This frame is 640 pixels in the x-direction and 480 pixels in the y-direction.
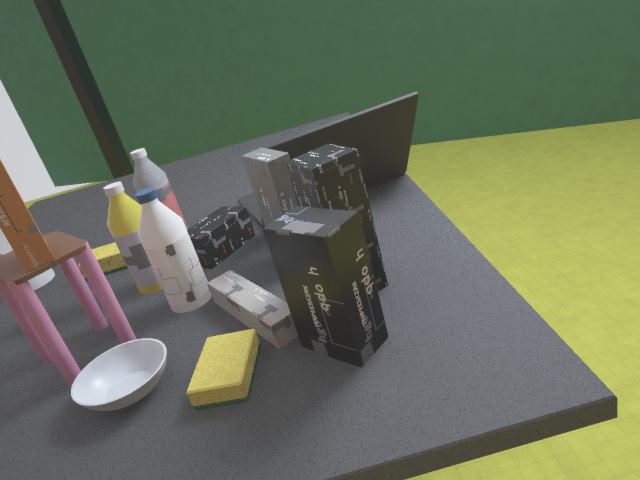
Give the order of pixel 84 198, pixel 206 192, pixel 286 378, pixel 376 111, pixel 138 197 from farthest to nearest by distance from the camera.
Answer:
pixel 84 198, pixel 206 192, pixel 376 111, pixel 138 197, pixel 286 378

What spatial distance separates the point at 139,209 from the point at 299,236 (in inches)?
17.01

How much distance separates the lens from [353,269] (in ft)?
1.853

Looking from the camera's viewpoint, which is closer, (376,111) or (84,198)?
(376,111)

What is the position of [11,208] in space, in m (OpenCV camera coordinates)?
(-0.375, -0.038, 0.626)

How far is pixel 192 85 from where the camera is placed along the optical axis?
4191 mm

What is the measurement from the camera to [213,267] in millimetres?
935

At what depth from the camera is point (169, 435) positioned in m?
0.580

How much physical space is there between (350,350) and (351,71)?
330.1 centimetres

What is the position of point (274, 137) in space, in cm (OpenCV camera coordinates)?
(-15.1, -34.0, 170.7)

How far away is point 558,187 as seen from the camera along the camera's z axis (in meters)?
2.556

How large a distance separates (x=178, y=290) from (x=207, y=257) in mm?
132

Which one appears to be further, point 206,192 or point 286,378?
point 206,192

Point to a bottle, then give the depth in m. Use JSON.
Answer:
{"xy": [171, 254], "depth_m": 0.776}

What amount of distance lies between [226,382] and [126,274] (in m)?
0.511

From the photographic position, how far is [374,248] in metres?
0.706

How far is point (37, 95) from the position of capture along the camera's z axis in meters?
4.931

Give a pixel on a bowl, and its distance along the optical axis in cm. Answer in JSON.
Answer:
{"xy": [120, 375], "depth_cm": 69.7}

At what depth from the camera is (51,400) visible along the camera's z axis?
0.697 metres
